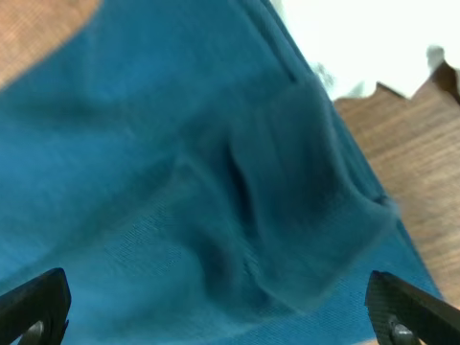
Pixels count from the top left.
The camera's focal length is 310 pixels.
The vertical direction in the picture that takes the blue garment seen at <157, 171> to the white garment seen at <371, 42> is up.
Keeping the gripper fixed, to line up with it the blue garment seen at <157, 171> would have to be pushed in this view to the right.
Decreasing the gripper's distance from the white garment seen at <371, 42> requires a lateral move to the right.
